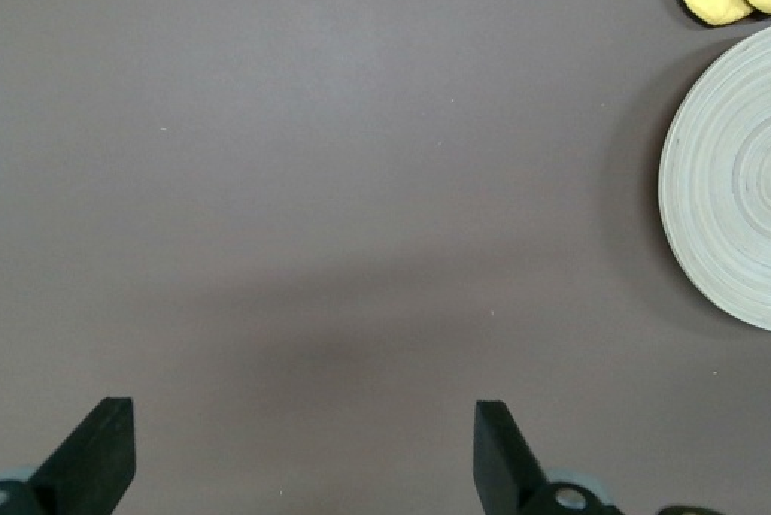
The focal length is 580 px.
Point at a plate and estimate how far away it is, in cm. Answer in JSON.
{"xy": [737, 160], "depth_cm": 55.2}
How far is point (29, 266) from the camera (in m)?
0.569
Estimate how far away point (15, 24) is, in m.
0.548
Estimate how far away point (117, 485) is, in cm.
14.0
